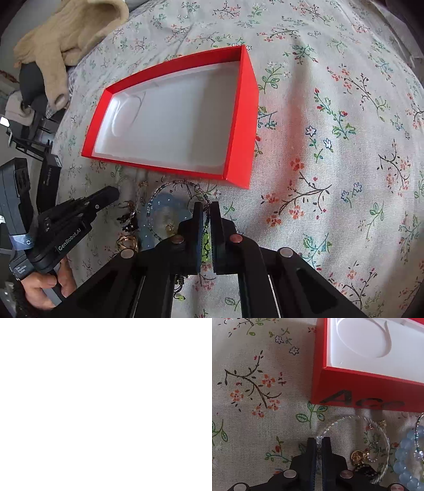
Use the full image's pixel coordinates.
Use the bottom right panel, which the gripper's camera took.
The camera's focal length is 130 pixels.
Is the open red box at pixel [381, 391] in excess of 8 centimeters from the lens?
yes
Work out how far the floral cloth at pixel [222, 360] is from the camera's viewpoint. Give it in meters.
0.123 meters
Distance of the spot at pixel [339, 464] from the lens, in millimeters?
91 millimeters
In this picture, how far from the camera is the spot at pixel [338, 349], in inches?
4.4 inches
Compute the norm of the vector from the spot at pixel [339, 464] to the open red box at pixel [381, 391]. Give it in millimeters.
55 millimeters
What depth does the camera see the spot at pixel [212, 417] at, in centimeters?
10.8 centimeters
